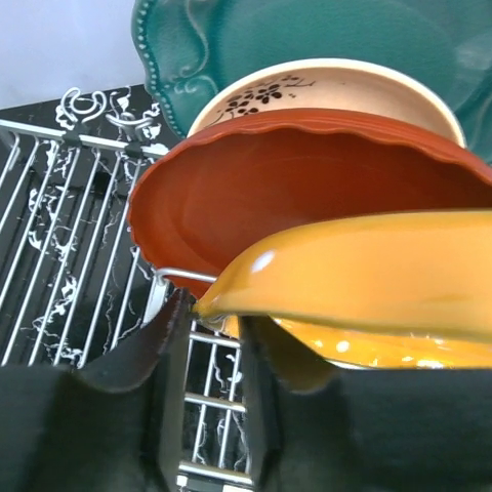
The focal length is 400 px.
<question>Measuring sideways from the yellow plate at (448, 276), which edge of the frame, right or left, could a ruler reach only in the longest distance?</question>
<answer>Left</answer>
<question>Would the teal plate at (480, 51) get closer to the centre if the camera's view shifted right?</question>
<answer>Yes</answer>
